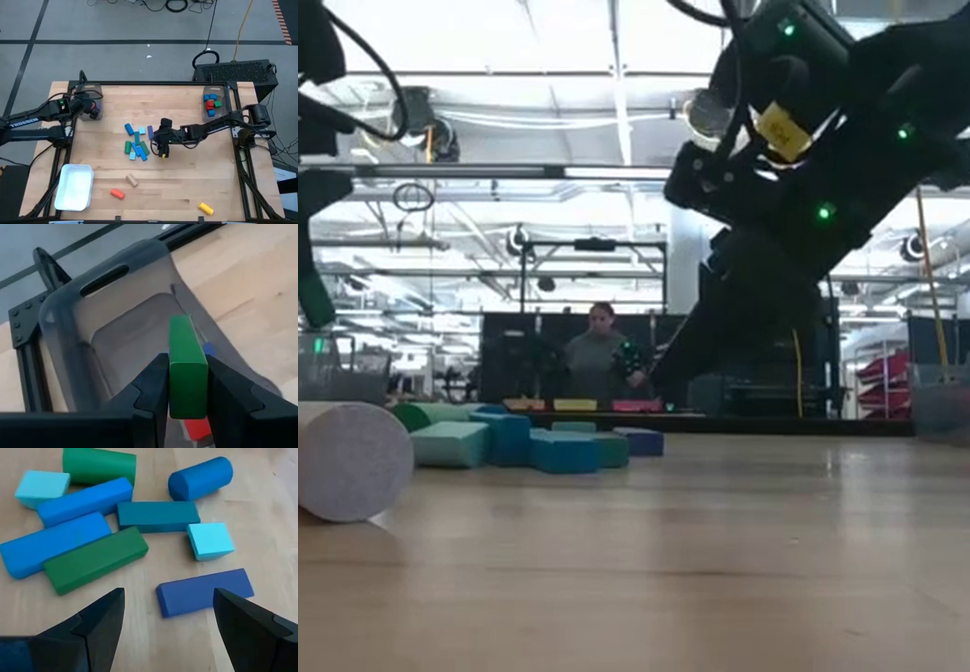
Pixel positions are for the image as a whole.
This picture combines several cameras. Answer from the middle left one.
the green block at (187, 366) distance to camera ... 3 inches
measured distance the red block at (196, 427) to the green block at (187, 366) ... 6 inches
